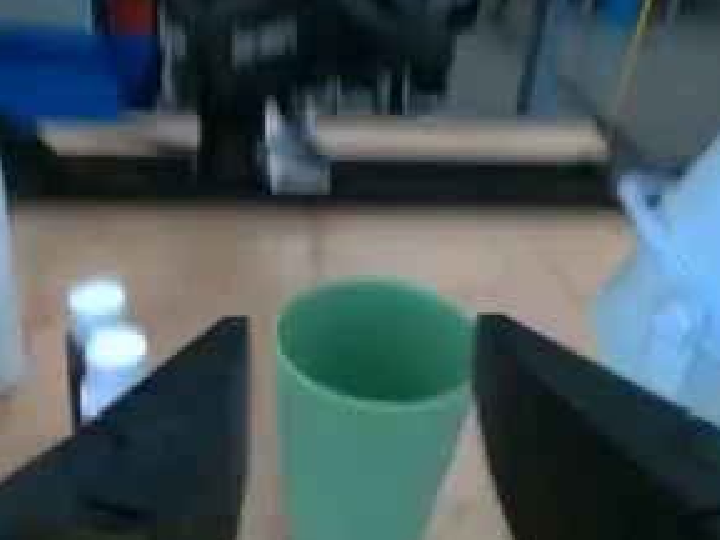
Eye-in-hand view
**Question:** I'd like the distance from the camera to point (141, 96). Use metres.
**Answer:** Approx. 2.047 m.

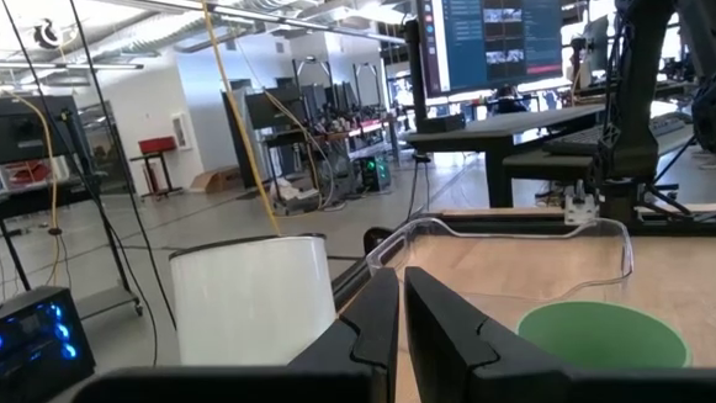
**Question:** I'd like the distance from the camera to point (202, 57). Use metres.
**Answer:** Approx. 5.584 m.

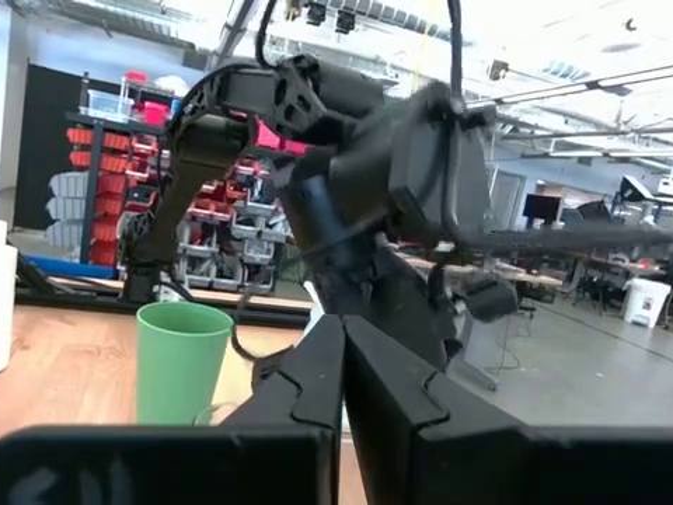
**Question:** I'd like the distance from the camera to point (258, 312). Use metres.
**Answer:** Approx. 0.804 m.

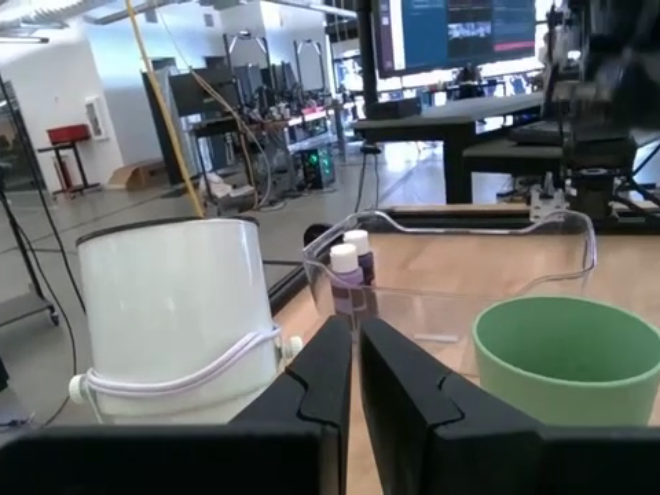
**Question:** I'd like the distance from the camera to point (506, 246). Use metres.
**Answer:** Approx. 0.678 m.

